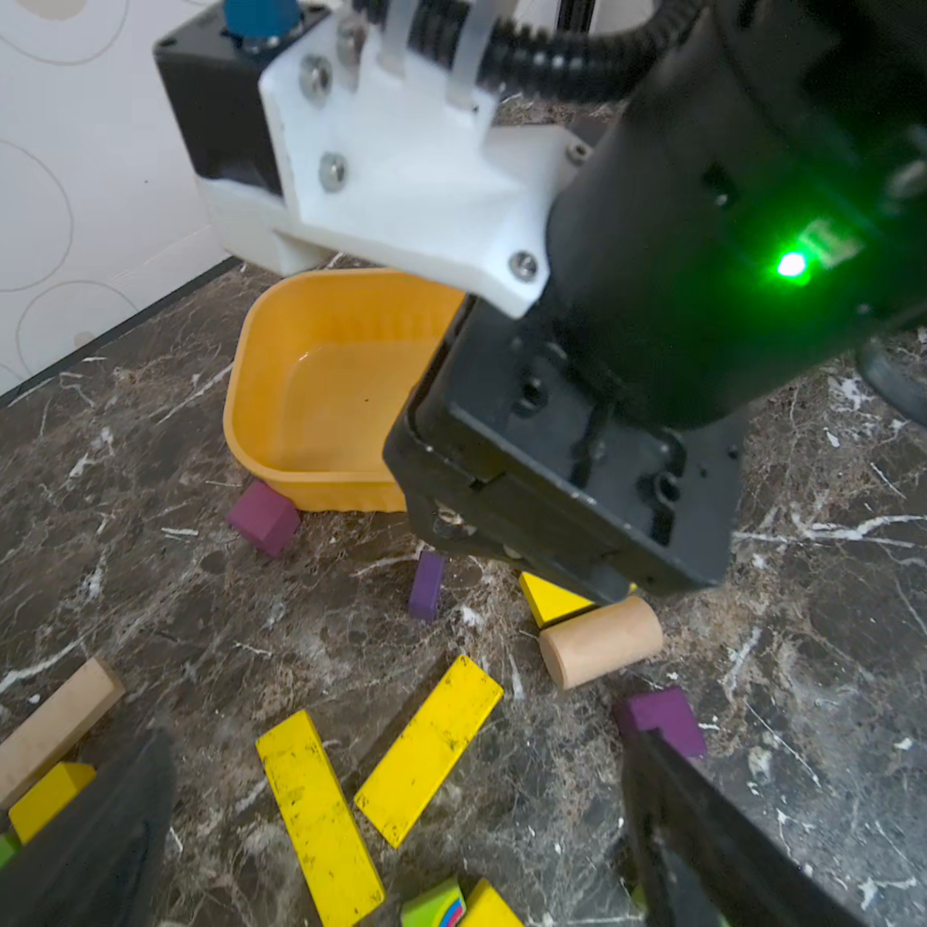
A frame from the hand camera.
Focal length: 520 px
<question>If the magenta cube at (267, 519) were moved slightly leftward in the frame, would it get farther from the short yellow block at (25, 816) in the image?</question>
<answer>no</answer>
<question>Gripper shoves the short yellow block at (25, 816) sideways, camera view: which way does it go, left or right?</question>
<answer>left</answer>
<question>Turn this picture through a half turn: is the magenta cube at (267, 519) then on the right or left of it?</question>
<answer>right</answer>
